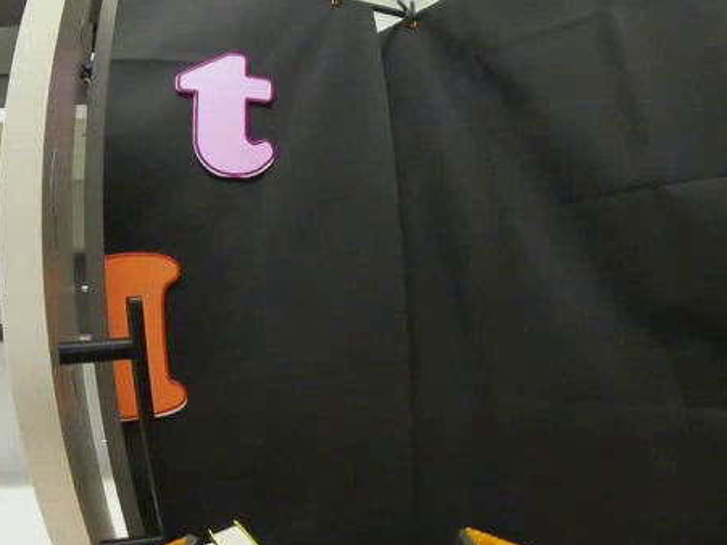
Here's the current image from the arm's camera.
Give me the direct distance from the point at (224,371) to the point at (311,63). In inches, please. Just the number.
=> 32.7
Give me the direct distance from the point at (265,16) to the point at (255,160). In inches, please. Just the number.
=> 17.4
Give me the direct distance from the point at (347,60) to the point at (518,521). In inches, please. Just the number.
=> 50.3
